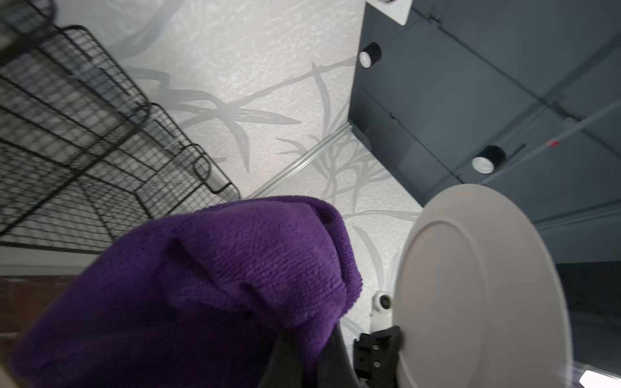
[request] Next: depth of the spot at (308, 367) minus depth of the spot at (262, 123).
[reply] -565 mm
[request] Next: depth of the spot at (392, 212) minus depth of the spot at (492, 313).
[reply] 694 mm
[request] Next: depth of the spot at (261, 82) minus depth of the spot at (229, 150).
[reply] -100 mm
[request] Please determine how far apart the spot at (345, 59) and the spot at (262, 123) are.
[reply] 309 mm
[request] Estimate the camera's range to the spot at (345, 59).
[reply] 653 mm
